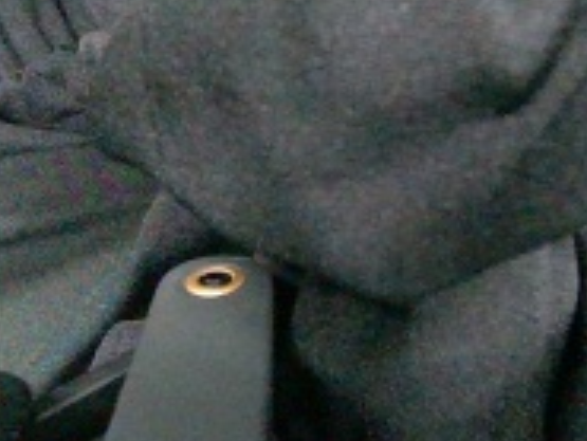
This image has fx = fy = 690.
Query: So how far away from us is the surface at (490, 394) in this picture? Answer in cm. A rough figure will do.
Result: About 7 centimeters.
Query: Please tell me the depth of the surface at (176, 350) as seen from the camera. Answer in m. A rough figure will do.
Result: About 0.07 meters.
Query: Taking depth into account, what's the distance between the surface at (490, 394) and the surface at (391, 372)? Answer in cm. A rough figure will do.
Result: About 1 centimeter.
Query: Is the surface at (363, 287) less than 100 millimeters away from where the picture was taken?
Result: Yep.
